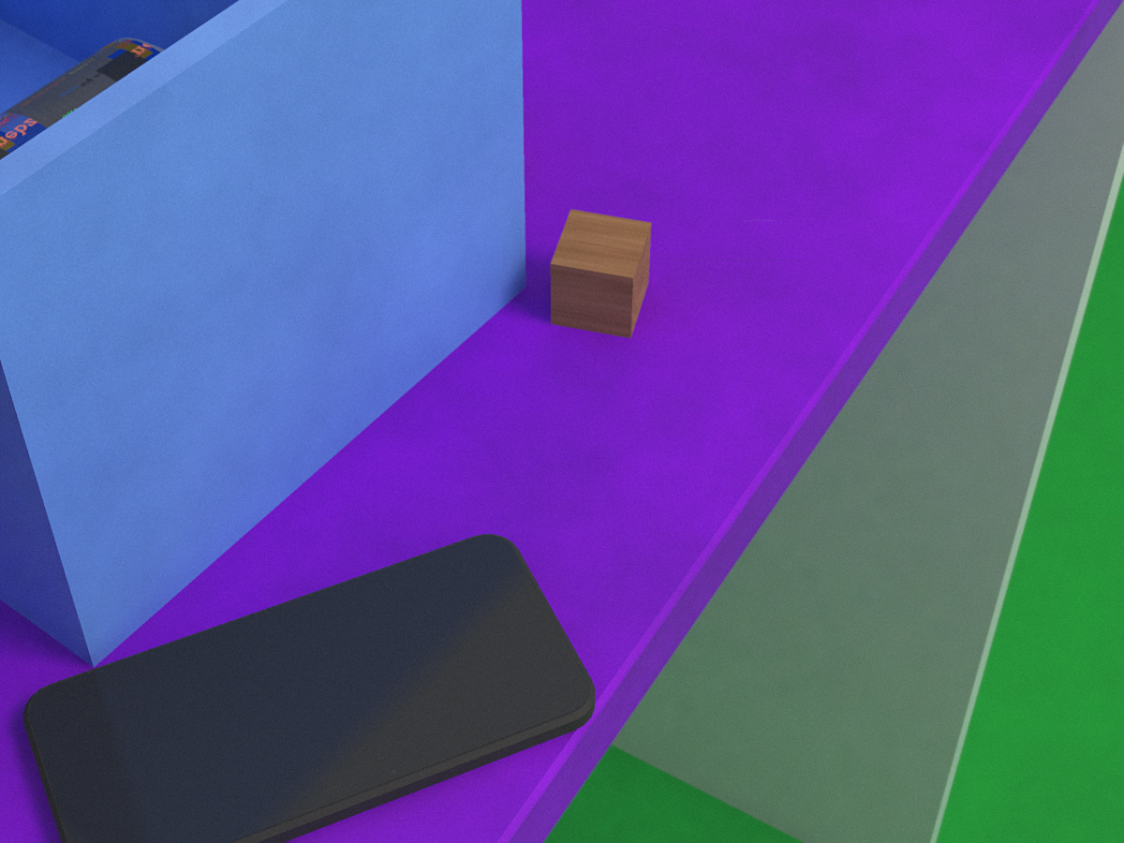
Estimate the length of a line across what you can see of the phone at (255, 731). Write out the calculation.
True span ≈ 14.8 cm
Endpoints: (49, 804), (560, 625)
Apparent span = sqrt((560 - 49)^2 + (804 - 625)^2) = 541 px
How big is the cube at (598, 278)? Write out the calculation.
True span ≈ 3.9 cm
Endpoints: (590, 331), (609, 216)
Apparent span = sqrt((609 - 590)^2 + (331 - 216)^2) = 117 px
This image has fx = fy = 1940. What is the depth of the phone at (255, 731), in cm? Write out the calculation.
Distance from the camera = focal length * true span / apparent span = 1940 * 14.8 / 541 = 53.1 cm
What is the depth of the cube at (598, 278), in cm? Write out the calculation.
Distance from the camera = focal length * true span / apparent span = 1940 * 3.9 / 117 = 64.7 cm
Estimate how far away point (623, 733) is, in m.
1.512
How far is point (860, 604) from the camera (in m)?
1.246
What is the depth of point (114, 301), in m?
0.488
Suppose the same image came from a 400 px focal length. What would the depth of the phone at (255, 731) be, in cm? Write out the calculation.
Distance from the camera = focal length * true span / apparent span = 400 * 14.8 / 541 = 10.9 cm
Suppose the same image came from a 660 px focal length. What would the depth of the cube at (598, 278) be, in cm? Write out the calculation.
Distance from the camera = focal length * true span / apparent span = 660 * 3.9 / 117 = 22.0 cm
